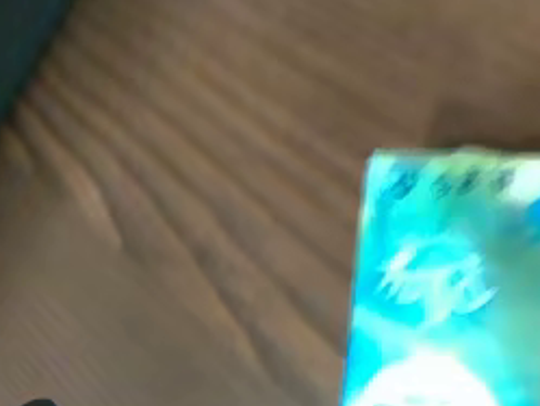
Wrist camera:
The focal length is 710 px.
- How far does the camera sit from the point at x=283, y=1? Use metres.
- Approximately 0.237 metres.
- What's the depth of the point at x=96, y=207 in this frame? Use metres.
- The camera is 0.271 metres from the point at x=96, y=207.
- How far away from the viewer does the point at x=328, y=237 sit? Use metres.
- The point at x=328, y=237 sits about 0.210 metres away.
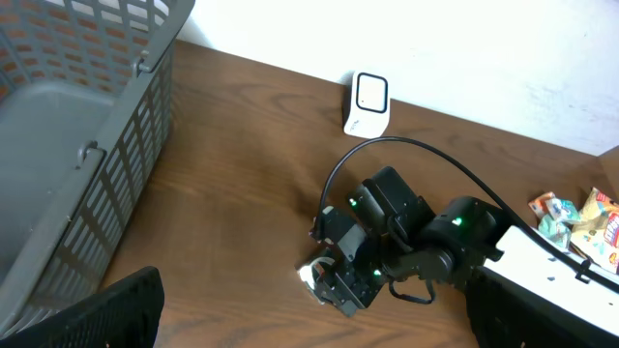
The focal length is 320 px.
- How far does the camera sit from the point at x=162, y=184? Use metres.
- Approximately 0.517 metres.
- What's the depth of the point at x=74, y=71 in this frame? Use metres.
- The camera is 0.494 metres from the point at x=74, y=71.
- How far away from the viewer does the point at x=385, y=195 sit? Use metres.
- The point at x=385, y=195 sits about 0.339 metres away.
